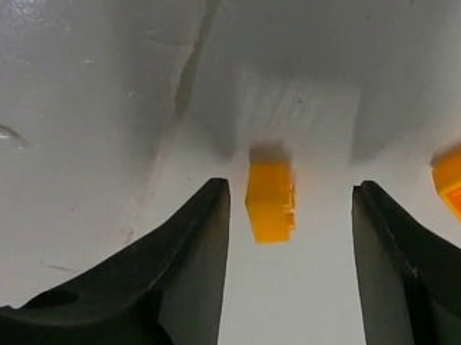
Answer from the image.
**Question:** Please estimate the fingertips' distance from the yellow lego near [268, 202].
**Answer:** 0.7 cm

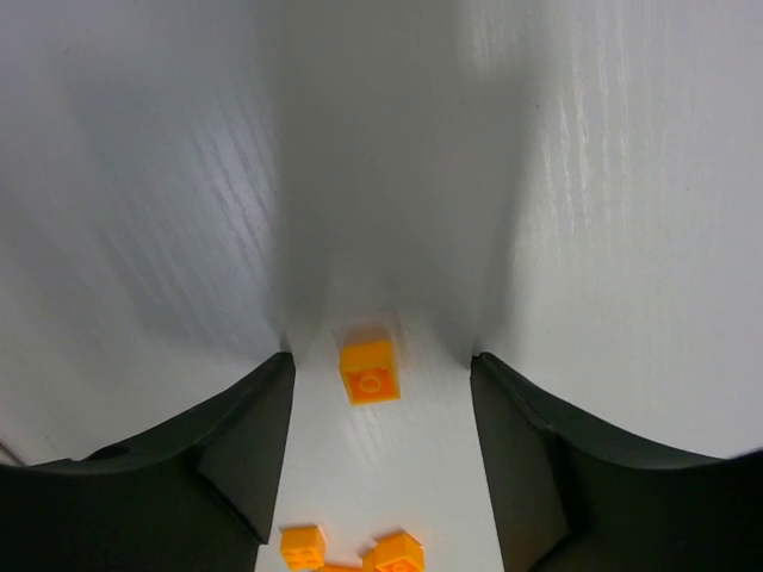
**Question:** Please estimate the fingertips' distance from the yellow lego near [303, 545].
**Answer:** 10.4 cm

